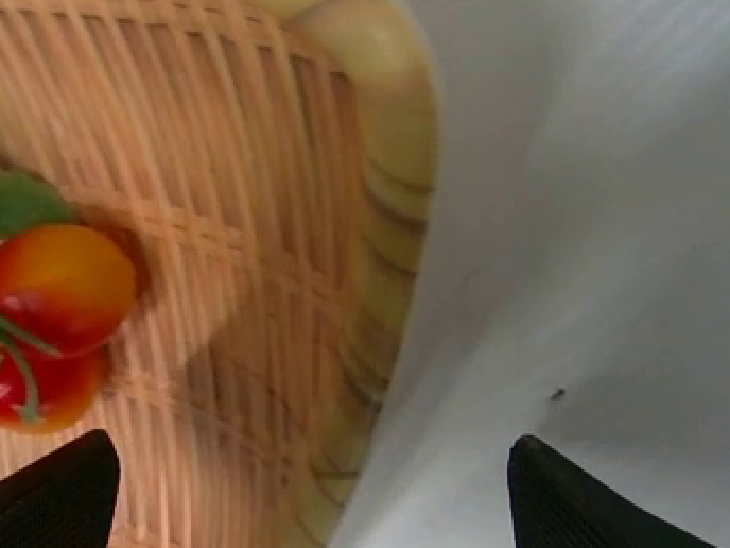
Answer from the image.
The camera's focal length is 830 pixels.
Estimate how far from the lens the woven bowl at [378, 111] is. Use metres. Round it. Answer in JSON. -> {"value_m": 0.09}
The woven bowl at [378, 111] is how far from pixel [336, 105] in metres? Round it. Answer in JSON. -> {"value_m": 0.01}
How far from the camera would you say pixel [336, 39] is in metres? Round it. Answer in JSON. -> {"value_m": 0.09}
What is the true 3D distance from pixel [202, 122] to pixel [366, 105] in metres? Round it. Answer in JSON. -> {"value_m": 0.04}
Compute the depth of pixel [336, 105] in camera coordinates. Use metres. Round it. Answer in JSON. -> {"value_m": 0.10}
